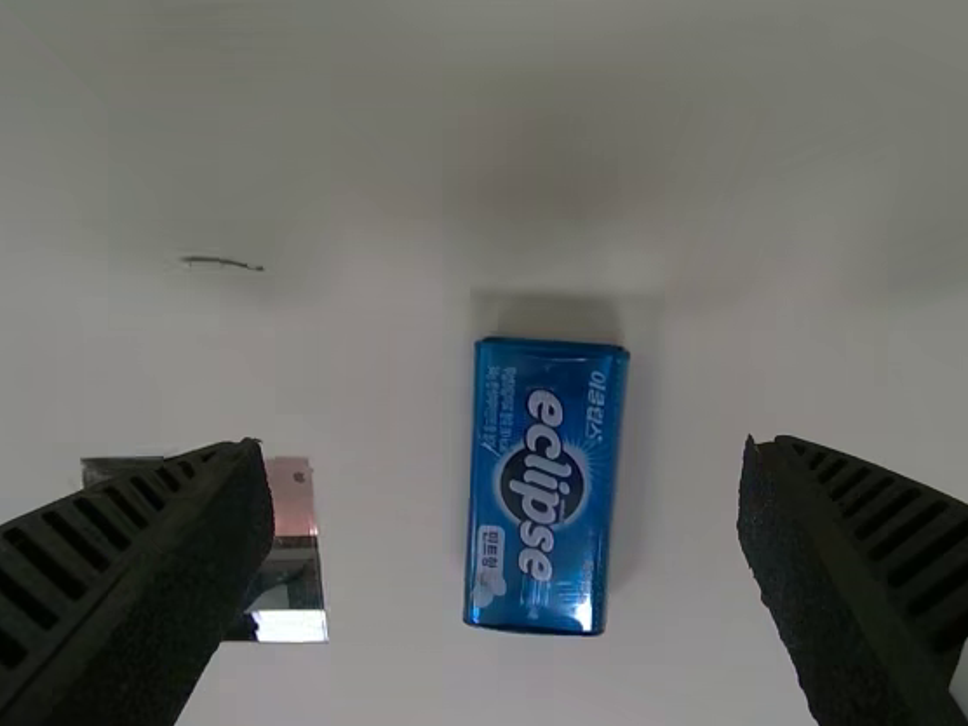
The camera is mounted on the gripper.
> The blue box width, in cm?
3.7 cm.
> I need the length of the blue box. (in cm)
7.8 cm.
